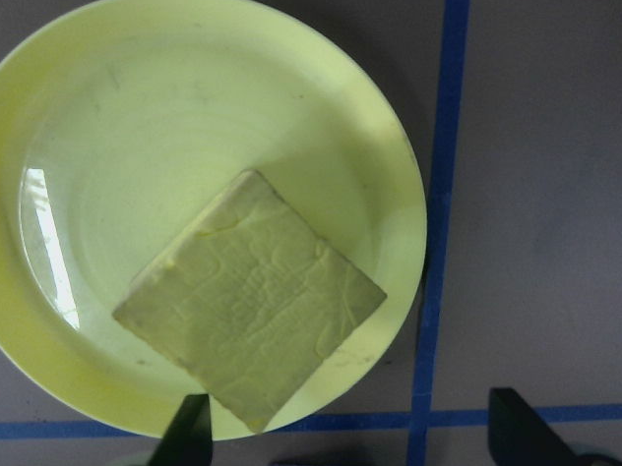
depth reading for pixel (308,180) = 192 millimetres
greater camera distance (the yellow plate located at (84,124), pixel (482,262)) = pixel (482,262)
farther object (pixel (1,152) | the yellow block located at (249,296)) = pixel (1,152)
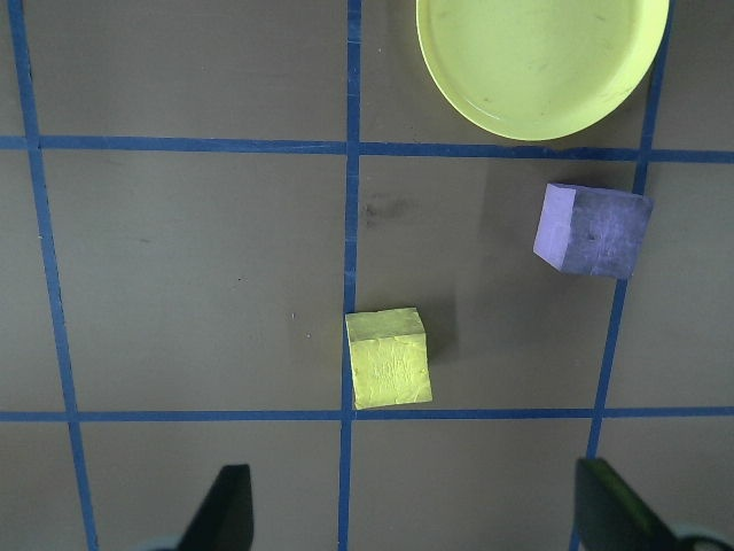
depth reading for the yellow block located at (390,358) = 406 millimetres
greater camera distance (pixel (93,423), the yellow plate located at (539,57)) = pixel (93,423)
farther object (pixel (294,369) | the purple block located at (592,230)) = pixel (294,369)
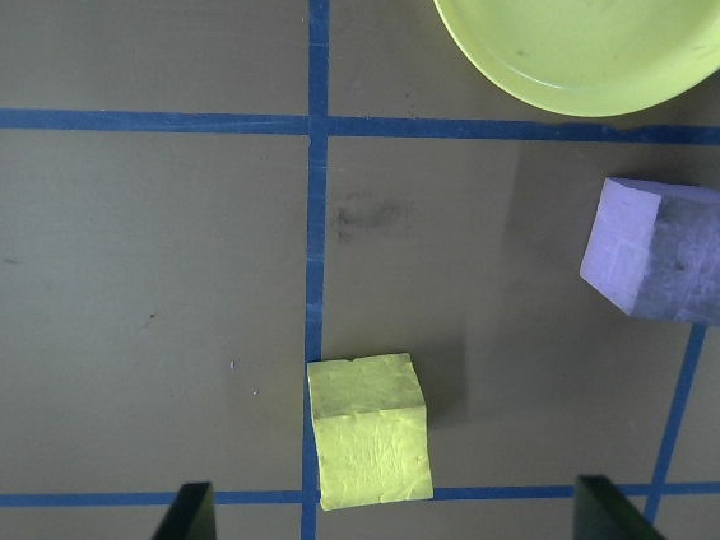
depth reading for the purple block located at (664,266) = 284 millimetres
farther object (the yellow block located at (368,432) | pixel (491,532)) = pixel (491,532)
